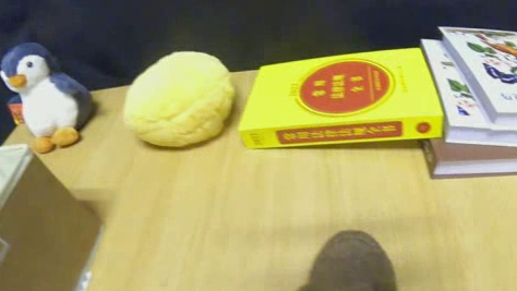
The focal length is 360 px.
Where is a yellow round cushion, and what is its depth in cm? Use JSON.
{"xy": [180, 98], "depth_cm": 45.7}
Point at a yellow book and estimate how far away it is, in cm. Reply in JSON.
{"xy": [344, 95], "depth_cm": 43.6}
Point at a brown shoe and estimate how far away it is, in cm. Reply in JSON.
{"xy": [350, 267], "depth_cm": 25.5}
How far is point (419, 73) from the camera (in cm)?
41.6
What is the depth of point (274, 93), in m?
0.491
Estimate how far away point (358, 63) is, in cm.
47.5
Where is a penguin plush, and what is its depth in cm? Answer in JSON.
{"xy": [44, 95], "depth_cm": 55.8}
